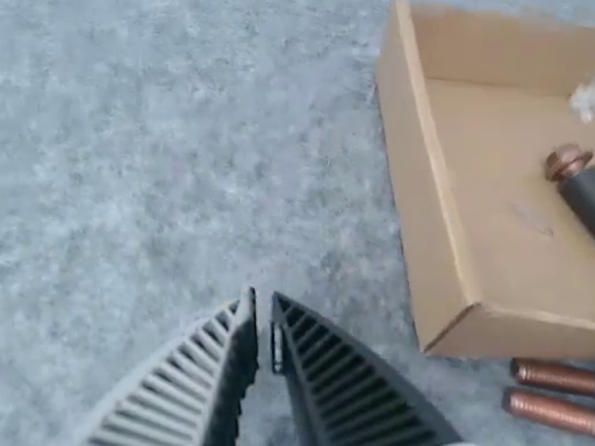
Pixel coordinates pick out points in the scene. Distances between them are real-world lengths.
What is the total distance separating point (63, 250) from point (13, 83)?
9.0 cm

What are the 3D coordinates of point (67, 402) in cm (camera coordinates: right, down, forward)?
(-7.1, 5.5, 16.2)

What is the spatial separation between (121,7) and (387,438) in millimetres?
258

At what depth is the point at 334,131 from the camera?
24.4cm

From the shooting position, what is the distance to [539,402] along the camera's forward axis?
175 mm

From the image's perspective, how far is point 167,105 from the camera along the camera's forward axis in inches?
9.41

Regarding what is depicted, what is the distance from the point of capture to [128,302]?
7.21 inches

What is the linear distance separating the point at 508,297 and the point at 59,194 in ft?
0.584

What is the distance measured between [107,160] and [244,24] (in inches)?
4.38

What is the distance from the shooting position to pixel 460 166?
0.786 feet

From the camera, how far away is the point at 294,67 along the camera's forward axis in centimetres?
26.6

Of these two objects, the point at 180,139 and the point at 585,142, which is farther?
the point at 585,142

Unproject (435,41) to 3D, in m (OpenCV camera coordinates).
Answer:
(0.066, -0.087, 0.254)

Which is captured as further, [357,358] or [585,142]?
[585,142]

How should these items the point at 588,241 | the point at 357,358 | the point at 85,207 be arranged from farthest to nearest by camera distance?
the point at 588,241 → the point at 85,207 → the point at 357,358

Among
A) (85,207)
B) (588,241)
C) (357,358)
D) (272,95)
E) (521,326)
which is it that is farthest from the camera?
(272,95)

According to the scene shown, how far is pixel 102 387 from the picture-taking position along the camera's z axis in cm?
16.6

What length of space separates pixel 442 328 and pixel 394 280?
4.1cm

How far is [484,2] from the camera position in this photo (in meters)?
0.325

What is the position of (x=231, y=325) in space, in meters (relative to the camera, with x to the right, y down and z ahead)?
(-0.014, 0.022, 0.113)

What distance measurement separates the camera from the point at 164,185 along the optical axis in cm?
21.4

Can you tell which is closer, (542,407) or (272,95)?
(542,407)
